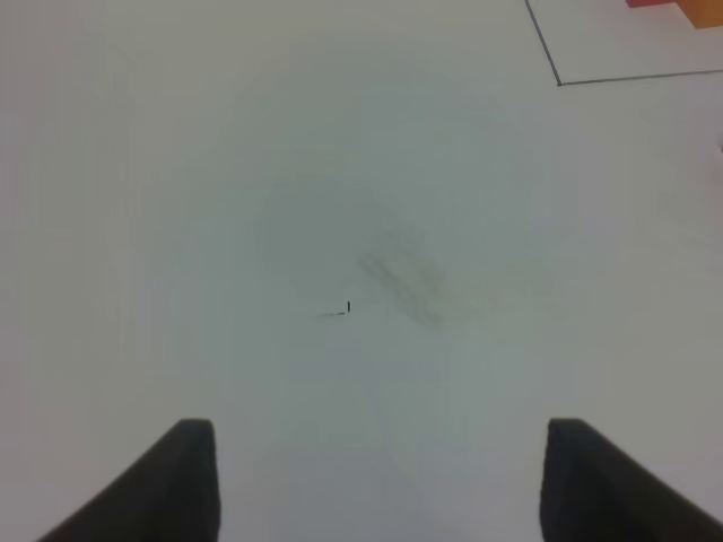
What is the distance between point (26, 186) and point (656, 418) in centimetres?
41.7

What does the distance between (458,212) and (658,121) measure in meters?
0.17

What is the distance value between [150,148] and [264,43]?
131 millimetres

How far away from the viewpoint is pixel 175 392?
38.2 centimetres

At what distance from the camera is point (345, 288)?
1.368ft

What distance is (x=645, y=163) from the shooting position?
0.47 m

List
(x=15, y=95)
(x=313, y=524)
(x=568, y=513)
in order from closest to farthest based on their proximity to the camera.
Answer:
(x=568, y=513)
(x=313, y=524)
(x=15, y=95)

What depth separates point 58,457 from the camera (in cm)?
36.3

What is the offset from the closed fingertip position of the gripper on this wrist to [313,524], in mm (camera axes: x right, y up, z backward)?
(-30, -94, -219)

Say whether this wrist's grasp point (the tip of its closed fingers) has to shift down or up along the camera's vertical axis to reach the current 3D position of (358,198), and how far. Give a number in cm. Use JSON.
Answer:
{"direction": "up", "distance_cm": 8.1}

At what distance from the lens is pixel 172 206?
453 mm

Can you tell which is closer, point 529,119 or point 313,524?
point 313,524

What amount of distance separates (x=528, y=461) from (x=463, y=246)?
331mm

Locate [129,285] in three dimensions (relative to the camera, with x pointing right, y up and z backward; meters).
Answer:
(-0.145, -0.006, -0.420)

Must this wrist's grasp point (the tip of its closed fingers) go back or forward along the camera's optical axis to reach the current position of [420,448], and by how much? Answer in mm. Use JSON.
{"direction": "forward", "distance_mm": 239}

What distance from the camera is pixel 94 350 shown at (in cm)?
39.7

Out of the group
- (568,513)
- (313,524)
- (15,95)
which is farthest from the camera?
(15,95)

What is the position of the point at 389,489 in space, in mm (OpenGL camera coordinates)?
(11, -110, -352)

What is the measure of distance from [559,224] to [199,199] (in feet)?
0.78

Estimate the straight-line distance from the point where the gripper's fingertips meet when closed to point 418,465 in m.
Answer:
0.24

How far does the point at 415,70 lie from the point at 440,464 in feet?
0.99

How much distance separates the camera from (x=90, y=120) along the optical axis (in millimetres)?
496

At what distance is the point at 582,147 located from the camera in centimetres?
47.7

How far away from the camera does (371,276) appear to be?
422 millimetres

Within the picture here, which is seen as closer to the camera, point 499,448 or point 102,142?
point 499,448

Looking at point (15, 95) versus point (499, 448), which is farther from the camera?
point (15, 95)

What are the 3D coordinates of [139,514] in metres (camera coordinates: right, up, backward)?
(-0.029, -0.030, -0.087)
